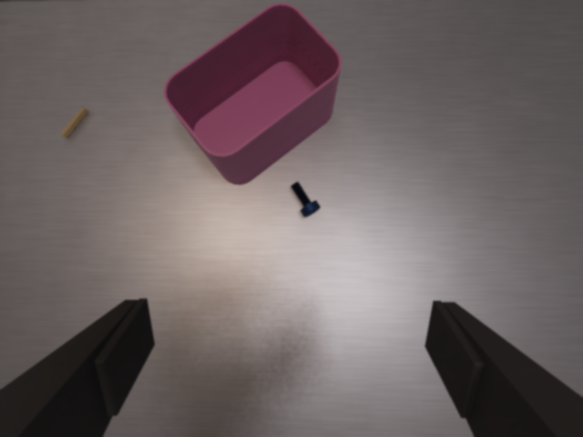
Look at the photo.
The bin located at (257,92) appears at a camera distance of 37 centimetres.
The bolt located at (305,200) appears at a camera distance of 33 centimetres.
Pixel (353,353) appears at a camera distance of 32 centimetres.
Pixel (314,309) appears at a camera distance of 32 centimetres.
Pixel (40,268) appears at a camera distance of 34 centimetres.
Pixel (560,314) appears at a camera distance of 32 centimetres.
